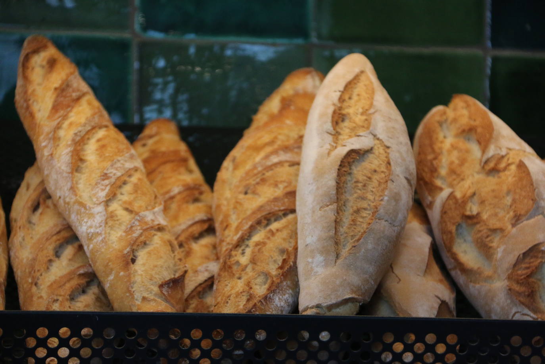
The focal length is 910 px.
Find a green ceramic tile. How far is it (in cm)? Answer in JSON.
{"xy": [418, 77], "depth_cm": 112.0}
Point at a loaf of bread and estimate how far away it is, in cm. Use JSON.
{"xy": [98, 184], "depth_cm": 81.9}
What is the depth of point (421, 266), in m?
0.819
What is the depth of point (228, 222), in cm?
83.5
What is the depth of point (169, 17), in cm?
109.1
